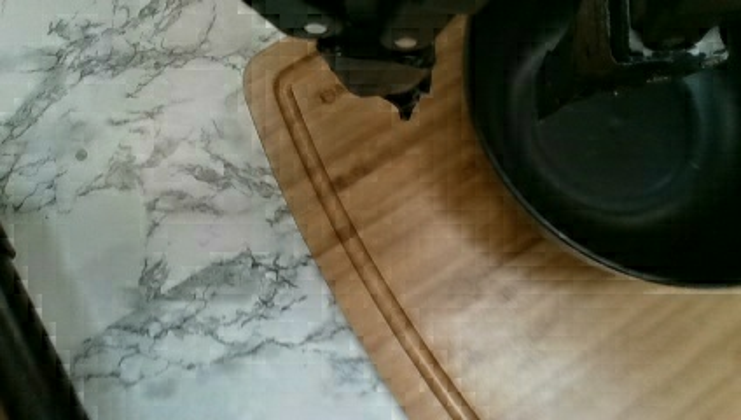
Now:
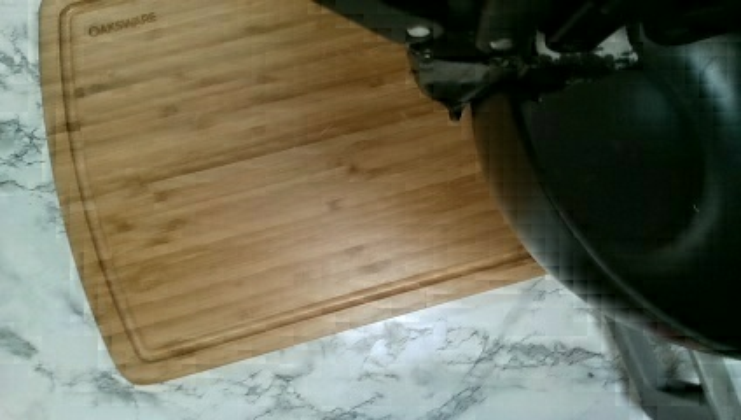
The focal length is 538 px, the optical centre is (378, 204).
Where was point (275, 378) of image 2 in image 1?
out of view
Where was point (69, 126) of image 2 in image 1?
[338, 236]
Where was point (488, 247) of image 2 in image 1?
out of view
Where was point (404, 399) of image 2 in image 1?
out of view
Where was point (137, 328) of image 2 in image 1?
out of view
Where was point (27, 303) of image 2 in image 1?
out of view
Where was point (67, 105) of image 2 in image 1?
[326, 208]
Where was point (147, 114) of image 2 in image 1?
[439, 186]
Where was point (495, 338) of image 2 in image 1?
out of view
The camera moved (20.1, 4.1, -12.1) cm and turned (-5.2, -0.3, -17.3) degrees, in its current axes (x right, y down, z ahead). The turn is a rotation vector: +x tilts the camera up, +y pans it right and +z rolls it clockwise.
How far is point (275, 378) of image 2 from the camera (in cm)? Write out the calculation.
Same point in image 1: out of view, so can't triangulate
Depth by eye: about 38.8 cm
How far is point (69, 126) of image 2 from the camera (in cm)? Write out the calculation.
Same point in image 1: (338, 236)
Lens distortion: small
Corrected for the turn = (338, 236) rotated by (5.2, 0.3, 17.3) degrees = (340, 175)
Parallax in x = 340 - 69 = 271 px
Pixels from centre = 340 - 378 = -38 px
Depth = (focal length * move right - pixels from centre * move ahead) / parallax = (538 * 20.1 - (-38) * (-12.1)) / 271 = (10813.8 - 459.8) / 271 = 10354 / 271 = 38.2 cm
